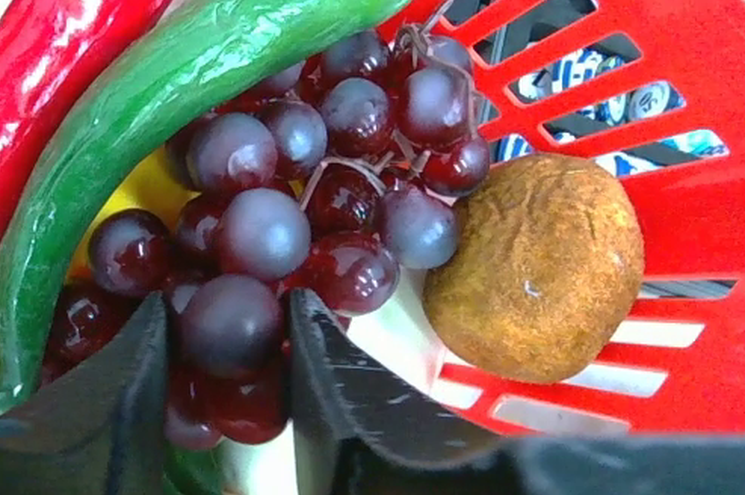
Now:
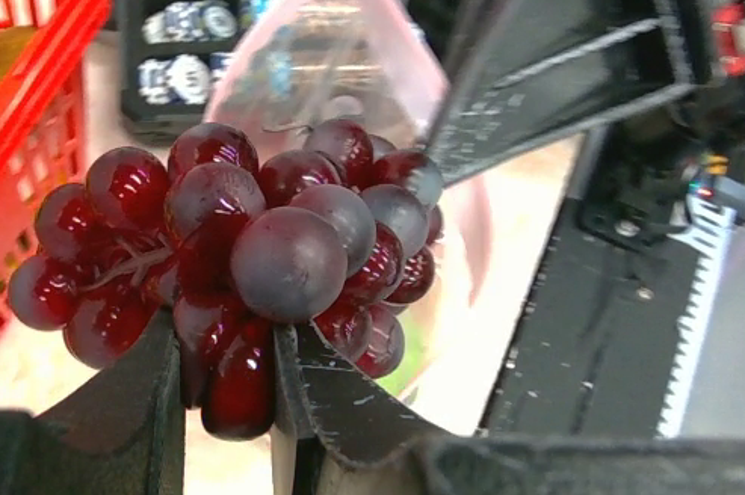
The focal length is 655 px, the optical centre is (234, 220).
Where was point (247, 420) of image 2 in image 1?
moved
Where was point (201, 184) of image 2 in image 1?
moved
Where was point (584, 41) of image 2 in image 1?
out of view
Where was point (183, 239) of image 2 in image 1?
moved
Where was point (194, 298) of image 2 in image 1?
moved
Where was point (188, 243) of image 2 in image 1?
moved
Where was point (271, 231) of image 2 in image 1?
moved
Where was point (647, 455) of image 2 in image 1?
on the gripper
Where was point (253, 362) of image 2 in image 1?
moved
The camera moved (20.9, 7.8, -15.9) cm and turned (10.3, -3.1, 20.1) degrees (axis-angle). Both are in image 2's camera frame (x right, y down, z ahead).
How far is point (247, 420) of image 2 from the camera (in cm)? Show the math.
Same point in image 1: it moved, so can't triangulate
Depth ≈ 11.4 cm
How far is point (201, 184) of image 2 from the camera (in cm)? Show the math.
Same point in image 1: it moved, so can't triangulate
Depth ≈ 12.7 cm
